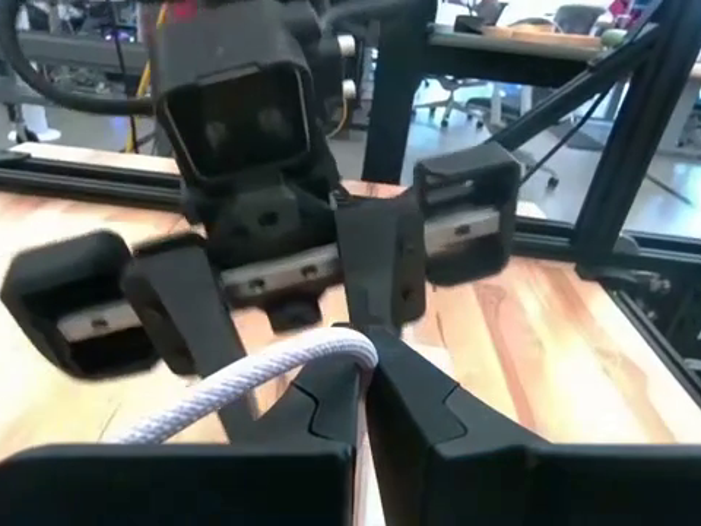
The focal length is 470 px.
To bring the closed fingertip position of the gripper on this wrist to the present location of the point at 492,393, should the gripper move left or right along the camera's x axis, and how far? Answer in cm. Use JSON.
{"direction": "right", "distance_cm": 10.3}

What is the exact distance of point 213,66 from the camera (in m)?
0.15

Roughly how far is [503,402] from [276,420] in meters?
0.32

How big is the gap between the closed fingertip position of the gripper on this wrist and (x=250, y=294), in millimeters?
81

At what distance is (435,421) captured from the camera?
6.4 cm

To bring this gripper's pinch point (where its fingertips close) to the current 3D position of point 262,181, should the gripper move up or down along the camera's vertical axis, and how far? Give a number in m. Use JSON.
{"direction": "up", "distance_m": 0.050}

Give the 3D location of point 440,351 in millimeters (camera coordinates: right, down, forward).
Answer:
(74, 73, 398)

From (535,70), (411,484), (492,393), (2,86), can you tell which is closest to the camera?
(411,484)

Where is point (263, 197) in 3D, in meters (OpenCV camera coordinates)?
(-0.033, -0.025, 0.178)

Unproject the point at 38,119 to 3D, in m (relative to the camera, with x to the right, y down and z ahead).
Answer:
(-1.951, -0.900, 2.809)

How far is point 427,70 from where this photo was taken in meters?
0.69

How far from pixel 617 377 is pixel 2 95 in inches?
118.89

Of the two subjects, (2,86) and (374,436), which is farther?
(2,86)

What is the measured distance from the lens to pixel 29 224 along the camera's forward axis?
474 millimetres

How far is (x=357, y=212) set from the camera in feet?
0.60

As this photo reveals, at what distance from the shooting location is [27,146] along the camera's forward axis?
65.8cm

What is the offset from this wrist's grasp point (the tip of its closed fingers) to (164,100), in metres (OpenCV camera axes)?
(-0.062, -0.072, 0.038)

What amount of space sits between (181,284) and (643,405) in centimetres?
35.9

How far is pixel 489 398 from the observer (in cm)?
35.3

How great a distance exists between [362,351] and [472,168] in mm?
135

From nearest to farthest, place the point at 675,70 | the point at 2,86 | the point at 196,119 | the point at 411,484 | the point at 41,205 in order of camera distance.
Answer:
1. the point at 411,484
2. the point at 196,119
3. the point at 675,70
4. the point at 41,205
5. the point at 2,86

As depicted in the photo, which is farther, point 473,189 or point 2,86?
point 2,86

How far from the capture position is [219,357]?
14.7 centimetres

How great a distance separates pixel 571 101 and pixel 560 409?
0.857ft

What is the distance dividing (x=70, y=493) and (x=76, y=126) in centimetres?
359.8

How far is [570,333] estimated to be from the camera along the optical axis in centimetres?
44.6
